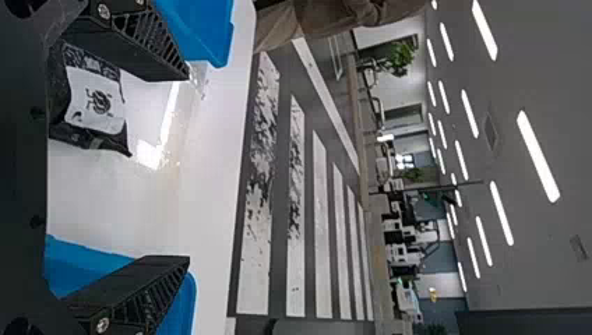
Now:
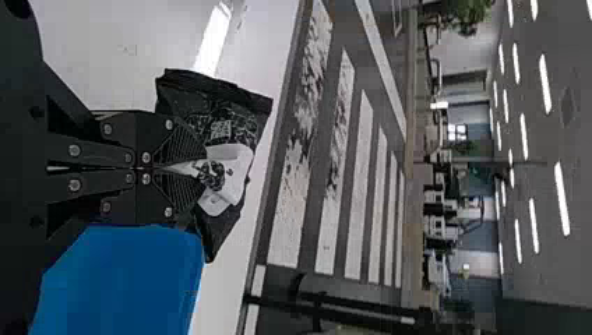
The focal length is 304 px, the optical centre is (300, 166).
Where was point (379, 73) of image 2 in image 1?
[326, 113]
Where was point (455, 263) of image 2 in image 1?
[422, 287]
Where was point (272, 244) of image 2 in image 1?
[241, 293]
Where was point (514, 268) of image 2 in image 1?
[474, 284]
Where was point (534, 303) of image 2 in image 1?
[487, 311]
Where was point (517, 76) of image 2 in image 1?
[446, 108]
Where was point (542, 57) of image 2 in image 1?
[463, 92]
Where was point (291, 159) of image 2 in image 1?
[252, 204]
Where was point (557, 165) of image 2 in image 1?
[492, 182]
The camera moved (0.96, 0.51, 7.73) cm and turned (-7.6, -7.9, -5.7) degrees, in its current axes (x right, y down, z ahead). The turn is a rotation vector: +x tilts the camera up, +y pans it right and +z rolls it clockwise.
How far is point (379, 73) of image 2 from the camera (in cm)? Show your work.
Match in image 1: (326, 113)
Lens distortion: small
With the camera's turn undone = (326, 113) rotated by (7.6, 7.9, 5.7) degrees = (378, 74)
Parallax in x = 378 - 379 = -1 px, too small to triangulate
Depth ≈ 465.9 cm
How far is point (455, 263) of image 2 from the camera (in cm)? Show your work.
Match in image 1: (422, 287)
Lens distortion: small
With the camera's turn undone = (422, 287) rotated by (7.6, 7.9, 5.7) degrees = (455, 262)
Parallax in y = 262 - 263 = -1 px, too small to triangulate
Depth ≈ 1182.4 cm
